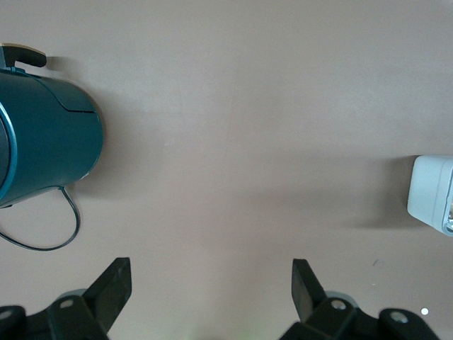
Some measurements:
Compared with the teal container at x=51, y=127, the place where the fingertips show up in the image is lower.
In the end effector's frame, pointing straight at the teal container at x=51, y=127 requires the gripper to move up.
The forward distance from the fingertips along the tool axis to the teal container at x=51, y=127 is 10.7 inches.
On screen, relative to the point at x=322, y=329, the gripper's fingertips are higher.
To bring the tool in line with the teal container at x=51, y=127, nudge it left.
